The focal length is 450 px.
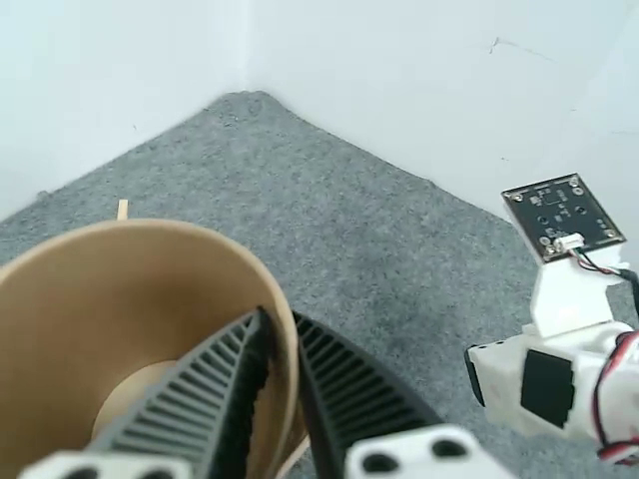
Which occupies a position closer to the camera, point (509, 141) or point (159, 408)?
point (159, 408)

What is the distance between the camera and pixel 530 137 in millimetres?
481

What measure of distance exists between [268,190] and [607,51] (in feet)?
1.189

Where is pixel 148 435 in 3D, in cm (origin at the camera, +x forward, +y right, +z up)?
(8.1, -2.9, -3.6)

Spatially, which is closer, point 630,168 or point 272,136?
point 630,168

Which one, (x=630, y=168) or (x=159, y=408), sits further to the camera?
(x=630, y=168)

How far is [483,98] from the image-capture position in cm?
49.5

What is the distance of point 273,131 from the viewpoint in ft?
2.031

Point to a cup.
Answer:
(110,299)

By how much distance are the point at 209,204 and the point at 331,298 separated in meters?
0.193

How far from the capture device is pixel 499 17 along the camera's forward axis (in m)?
0.448

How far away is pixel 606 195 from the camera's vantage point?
426 millimetres

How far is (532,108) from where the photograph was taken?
46.9cm

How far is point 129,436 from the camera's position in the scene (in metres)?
0.081

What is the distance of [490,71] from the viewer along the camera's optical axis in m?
0.478

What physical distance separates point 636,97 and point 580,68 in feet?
0.182

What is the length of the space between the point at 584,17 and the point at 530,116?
10.0cm

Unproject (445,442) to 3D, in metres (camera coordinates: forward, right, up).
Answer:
(0.076, 0.023, -0.035)
